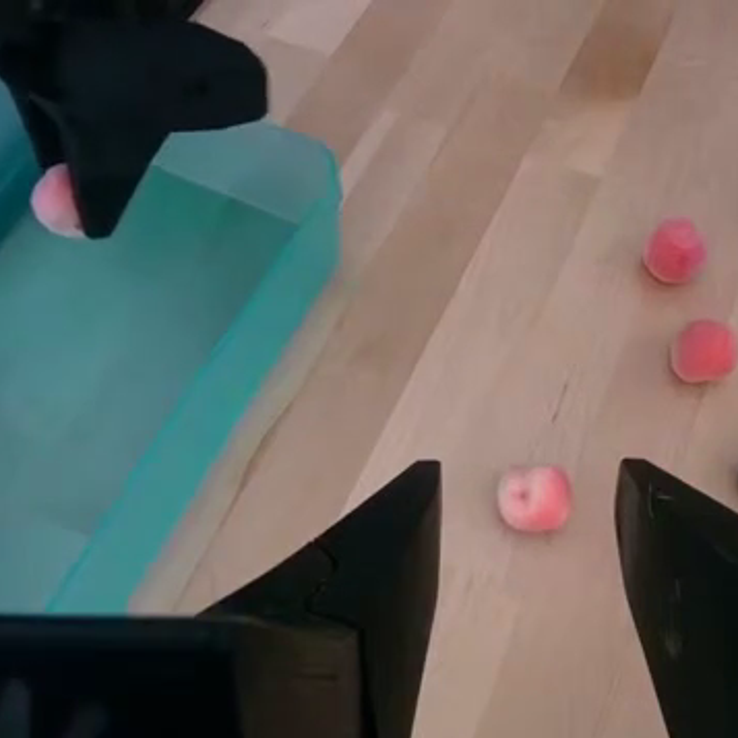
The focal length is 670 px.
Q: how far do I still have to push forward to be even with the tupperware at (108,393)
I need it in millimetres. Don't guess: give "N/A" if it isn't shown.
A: 212
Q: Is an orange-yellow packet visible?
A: No.
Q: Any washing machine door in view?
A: No.
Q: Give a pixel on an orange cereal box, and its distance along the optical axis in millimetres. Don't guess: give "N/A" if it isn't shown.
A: N/A
